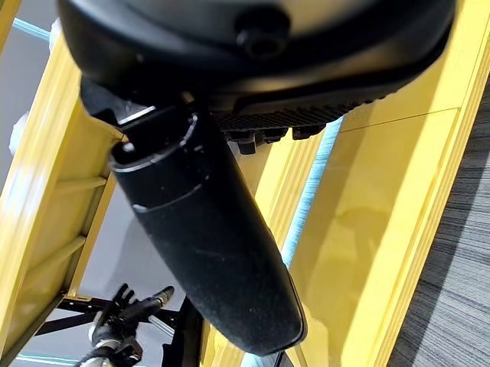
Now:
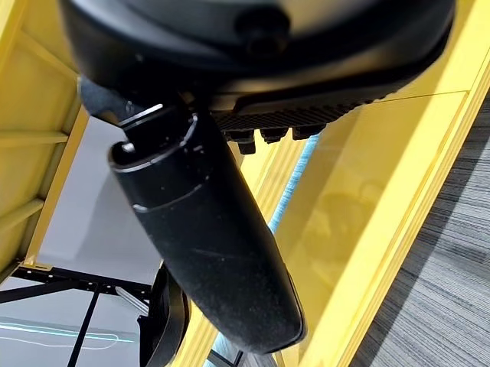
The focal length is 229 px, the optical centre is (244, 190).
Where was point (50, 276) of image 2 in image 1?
[90, 306]
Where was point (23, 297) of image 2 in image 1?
[65, 327]
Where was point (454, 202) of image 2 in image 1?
[467, 210]
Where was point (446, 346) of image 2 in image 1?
[478, 357]
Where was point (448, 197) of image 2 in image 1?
[460, 206]
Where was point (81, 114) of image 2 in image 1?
hidden
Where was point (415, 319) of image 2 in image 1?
[444, 331]
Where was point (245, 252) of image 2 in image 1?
on the gripper
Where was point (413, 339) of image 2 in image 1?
[445, 353]
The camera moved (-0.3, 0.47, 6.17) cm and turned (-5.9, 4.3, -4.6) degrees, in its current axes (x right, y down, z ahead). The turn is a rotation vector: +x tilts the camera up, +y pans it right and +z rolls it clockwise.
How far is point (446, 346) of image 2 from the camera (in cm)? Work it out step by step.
Same point in image 1: (478, 357)
Lens distortion: too large to triangulate
Depth ~ 52.8 cm
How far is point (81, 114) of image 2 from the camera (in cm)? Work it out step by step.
Same point in image 1: hidden, so can't triangulate
Depth ~ 67.6 cm
